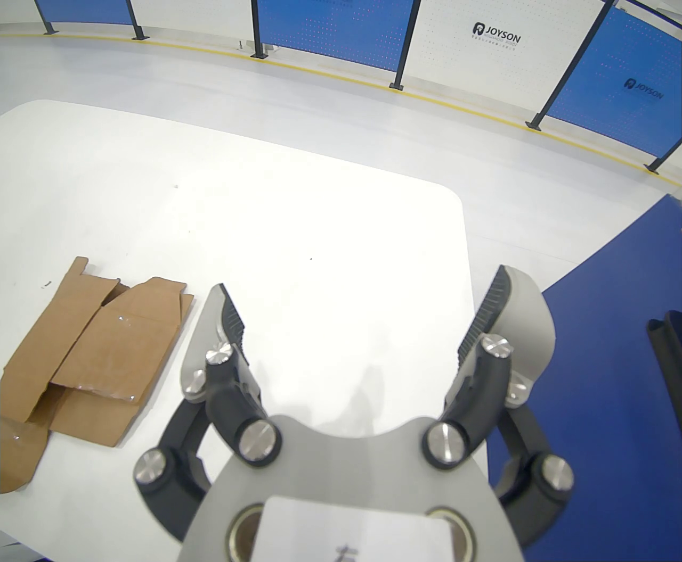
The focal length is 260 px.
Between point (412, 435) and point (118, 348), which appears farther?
point (118, 348)

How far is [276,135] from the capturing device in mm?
1794

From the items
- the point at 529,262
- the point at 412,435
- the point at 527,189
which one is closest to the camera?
the point at 412,435

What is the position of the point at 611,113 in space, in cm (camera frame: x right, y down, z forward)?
(244.6, -145.9, 222.8)

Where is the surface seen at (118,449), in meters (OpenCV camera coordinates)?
(-0.199, 0.155, 0.196)

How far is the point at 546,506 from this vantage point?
5.7cm

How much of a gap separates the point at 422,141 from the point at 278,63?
187.7cm

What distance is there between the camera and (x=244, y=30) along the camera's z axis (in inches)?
97.30

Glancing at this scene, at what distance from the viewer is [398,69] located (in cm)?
244.6

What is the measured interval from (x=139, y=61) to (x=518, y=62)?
11.636 ft

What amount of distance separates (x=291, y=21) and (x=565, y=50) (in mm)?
2472

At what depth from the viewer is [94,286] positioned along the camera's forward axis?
0.26 metres

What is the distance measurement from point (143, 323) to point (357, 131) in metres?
2.11

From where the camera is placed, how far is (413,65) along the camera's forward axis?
7.870 ft

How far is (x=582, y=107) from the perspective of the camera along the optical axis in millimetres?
2274

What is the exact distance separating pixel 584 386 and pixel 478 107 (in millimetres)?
3089

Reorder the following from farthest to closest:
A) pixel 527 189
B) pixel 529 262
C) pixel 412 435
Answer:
pixel 527 189
pixel 529 262
pixel 412 435

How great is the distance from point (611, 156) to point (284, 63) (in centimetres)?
354.9

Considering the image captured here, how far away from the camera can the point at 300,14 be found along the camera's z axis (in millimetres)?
2275

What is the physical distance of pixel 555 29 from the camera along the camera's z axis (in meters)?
1.92

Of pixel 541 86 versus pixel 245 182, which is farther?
pixel 541 86

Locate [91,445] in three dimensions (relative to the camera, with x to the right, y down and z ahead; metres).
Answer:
(-0.223, 0.152, 0.193)
